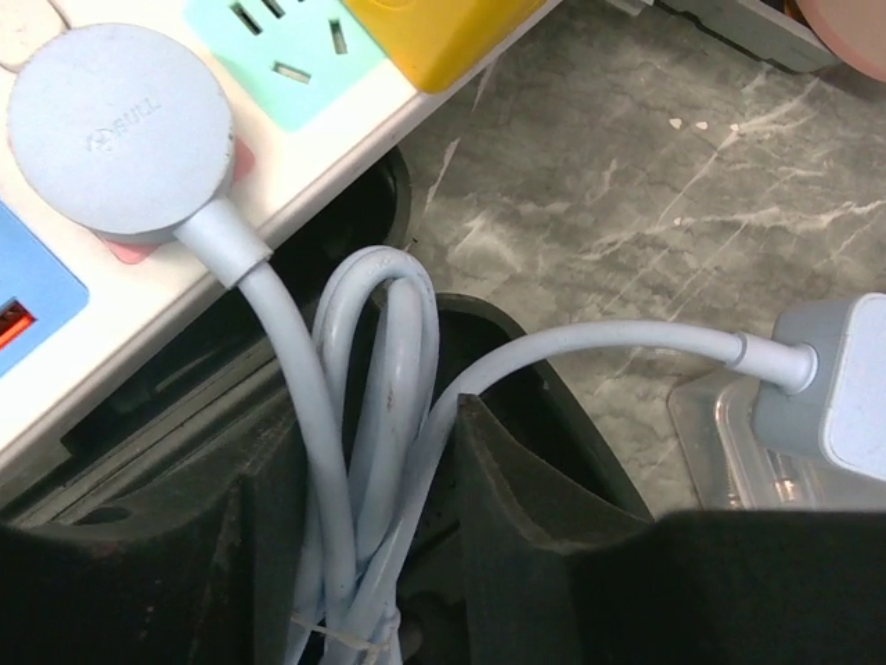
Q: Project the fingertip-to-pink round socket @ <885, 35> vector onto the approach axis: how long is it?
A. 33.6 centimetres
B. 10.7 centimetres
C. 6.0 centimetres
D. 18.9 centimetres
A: B
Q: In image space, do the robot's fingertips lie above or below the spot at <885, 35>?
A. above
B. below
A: B
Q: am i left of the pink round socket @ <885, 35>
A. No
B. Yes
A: B
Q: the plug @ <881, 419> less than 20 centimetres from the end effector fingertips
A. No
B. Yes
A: B
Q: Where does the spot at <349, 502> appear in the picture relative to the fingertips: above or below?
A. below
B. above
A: A
